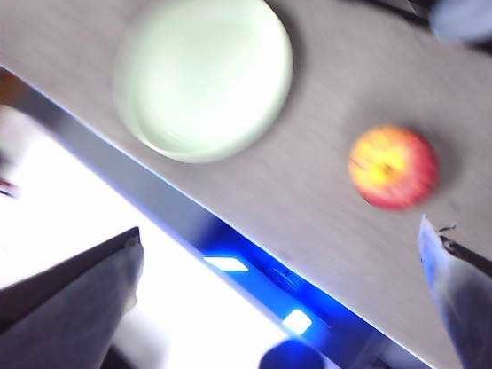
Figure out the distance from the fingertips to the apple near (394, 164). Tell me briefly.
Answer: 20.6 centimetres.
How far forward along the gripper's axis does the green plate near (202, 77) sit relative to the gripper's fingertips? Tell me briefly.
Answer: The green plate near (202, 77) is 34.2 centimetres ahead.
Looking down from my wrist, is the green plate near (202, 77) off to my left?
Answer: Yes
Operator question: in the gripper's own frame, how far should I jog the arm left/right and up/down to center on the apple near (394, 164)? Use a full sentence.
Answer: It's 8.7 centimetres to the right and 4.6 centimetres down in the gripper's frame.
